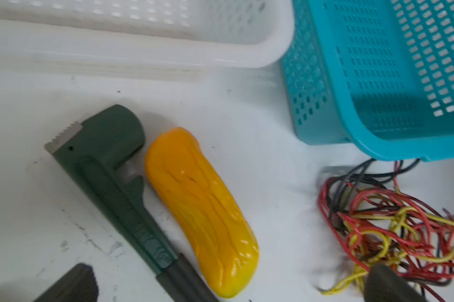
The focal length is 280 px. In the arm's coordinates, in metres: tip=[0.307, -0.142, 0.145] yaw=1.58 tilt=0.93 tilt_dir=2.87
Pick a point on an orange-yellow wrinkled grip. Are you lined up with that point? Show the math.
Orange-yellow wrinkled grip: pixel (192, 191)
Spot straight below the gripper: (171, 267)
Gap right in the picture ≈ 0.006 m
Gap up in the picture ≈ 0.045 m
Picture right, in the arm's axes = (cos(yaw), sin(yaw)) = (cos(1.58), sin(1.58)) = (-0.009, 1.000)
Picture up, in the arm's axes = (-sin(yaw), cos(yaw)) = (-1.000, -0.009)
Move = gap right · picture right + gap up · picture up = 0.006 · (-0.009, 1.000) + 0.045 · (-1.000, -0.009) = (-0.045, 0.006) m
Target = tip + move = (0.307, -0.142) + (-0.045, 0.006) = (0.262, -0.136) m
Length of the move = √((-0.045)² + 0.006²) = 0.045 m
Lined up (within 0.02 m)? 0.045 ≥ 0.02, so no
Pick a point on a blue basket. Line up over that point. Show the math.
Blue basket: pixel (412, 78)
Spot straight below the gripper: (171, 267)
Gap right in the picture ≈ 0.296 m
Gap up in the picture ≈ 0.203 m
Picture right, in the arm's axes = (cos(yaw), sin(yaw)) = (cos(1.58), sin(1.58)) = (-0.009, 1.000)
Picture up, in the arm's axes = (-sin(yaw), cos(yaw)) = (-1.000, -0.009)
Move = gap right · picture right + gap up · picture up = 0.296 · (-0.009, 1.000) + 0.203 · (-1.000, -0.009) = (-0.206, 0.294) m
Target = tip + move = (0.307, -0.142) + (-0.206, 0.294) = (0.101, 0.152) m
Length of the move = √((-0.206)² + 0.294²) = 0.359 m
Lined up before the move (within 0.02 m)? 0.359 ≥ 0.02, so no
